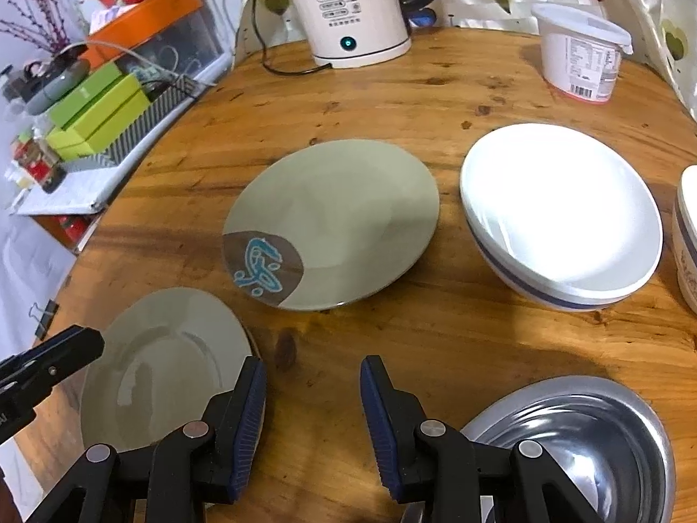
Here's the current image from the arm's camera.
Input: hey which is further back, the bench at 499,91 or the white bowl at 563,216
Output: the bench
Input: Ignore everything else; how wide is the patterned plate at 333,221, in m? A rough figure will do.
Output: ~0.15 meters
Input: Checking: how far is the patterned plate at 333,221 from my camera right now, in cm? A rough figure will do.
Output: ~22 centimeters
